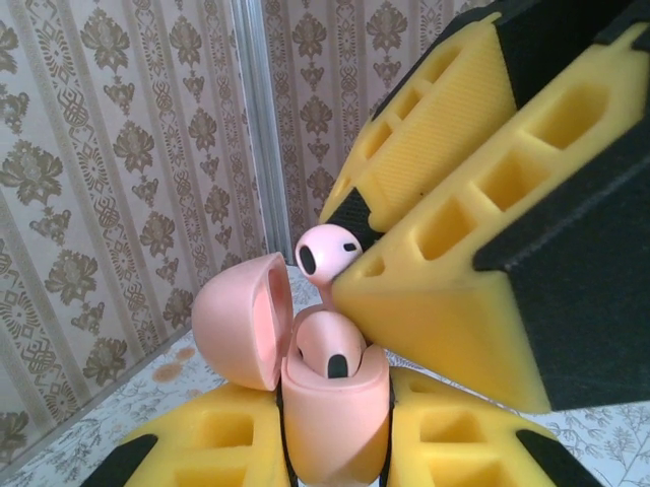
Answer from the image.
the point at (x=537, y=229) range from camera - 5cm
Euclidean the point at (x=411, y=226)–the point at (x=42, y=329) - 56cm
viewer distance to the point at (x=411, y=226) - 7cm
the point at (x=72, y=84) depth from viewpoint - 47cm
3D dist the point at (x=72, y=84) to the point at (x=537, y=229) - 57cm
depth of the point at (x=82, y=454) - 44cm
